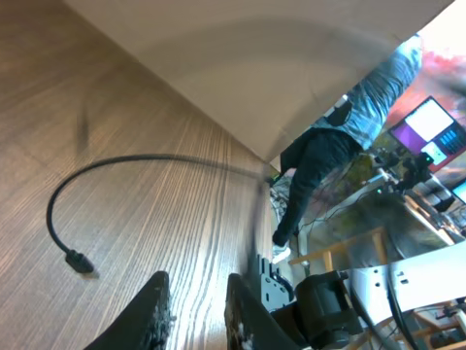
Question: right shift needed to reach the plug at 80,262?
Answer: No

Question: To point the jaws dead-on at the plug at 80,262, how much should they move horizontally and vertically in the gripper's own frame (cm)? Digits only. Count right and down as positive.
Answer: [-15.0, 19.4]

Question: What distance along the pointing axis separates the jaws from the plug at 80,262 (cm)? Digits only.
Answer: 23.0

